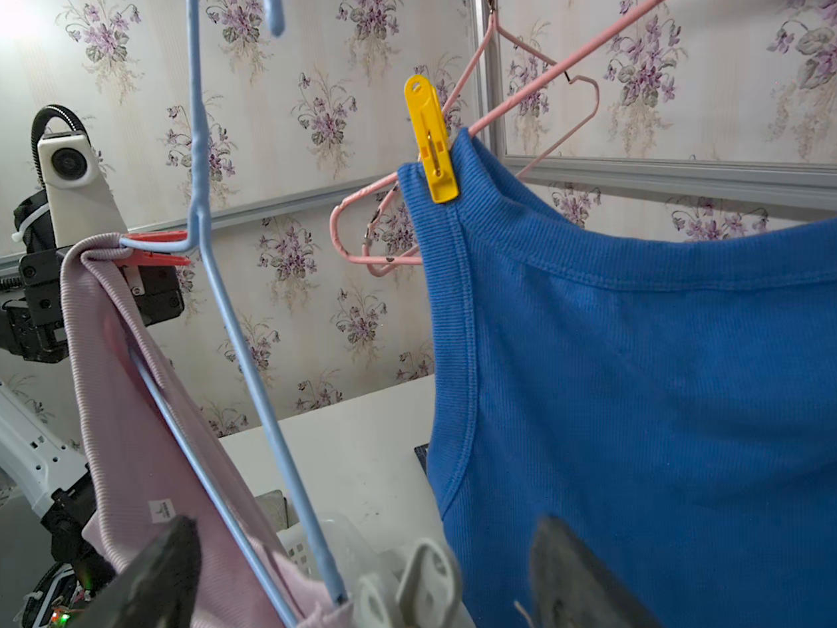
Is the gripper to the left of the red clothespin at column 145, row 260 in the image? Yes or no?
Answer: no
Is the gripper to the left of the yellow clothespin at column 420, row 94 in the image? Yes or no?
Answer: yes
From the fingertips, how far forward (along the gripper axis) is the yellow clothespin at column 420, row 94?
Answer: about 0.162 m
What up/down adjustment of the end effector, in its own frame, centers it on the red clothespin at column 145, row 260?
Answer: 0.027 m down
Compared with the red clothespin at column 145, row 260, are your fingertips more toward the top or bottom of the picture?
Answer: bottom
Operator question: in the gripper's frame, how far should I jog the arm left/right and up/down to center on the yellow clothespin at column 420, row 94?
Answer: 0.026 m right, 0.068 m up
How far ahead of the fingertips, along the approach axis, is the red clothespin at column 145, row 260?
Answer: about 0.198 m
